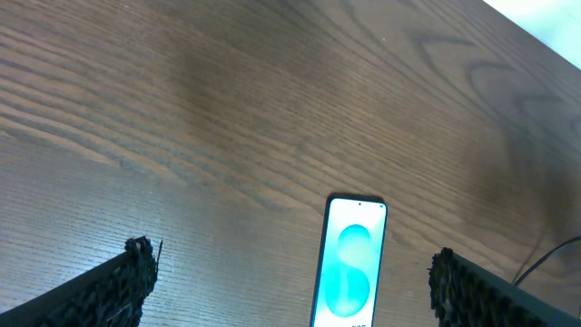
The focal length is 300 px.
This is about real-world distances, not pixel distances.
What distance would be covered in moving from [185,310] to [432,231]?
29.9 centimetres

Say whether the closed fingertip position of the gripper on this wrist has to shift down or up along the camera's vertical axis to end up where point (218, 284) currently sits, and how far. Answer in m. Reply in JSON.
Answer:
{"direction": "down", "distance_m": 0.082}

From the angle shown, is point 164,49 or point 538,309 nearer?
point 538,309

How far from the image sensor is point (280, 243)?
0.994ft

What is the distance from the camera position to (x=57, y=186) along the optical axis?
237 mm

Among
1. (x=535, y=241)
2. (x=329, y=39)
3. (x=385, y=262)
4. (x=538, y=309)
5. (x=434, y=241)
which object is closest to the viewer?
(x=538, y=309)

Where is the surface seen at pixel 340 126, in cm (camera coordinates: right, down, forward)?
(5.3, -4.1, 32.6)

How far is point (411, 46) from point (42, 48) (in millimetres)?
372

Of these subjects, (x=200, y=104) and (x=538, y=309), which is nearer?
(x=538, y=309)

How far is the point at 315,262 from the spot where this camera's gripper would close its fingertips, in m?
0.235

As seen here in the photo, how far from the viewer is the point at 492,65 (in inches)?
16.09

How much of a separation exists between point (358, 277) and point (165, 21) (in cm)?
32.1

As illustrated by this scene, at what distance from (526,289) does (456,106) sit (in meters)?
0.299

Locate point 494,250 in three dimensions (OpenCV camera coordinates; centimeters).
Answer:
(28.4, 12.2, 41.2)

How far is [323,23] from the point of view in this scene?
31.9cm

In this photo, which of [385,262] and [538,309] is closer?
[538,309]

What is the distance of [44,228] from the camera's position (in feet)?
0.769

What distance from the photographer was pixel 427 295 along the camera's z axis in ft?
1.214

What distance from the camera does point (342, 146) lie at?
0.327 meters

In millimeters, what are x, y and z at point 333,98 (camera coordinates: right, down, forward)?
(44, -72, 323)

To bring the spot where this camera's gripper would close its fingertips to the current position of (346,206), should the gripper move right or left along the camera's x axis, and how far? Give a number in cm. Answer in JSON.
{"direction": "right", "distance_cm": 5.9}

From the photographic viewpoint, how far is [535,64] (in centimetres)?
44.0

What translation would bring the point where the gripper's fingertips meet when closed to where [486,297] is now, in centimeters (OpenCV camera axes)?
(4.7, -0.2, -2.6)

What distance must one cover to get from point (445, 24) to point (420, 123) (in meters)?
0.137

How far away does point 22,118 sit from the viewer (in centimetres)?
22.9

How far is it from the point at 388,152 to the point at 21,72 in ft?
1.153

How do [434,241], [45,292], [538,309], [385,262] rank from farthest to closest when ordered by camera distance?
[434,241] > [385,262] > [45,292] > [538,309]
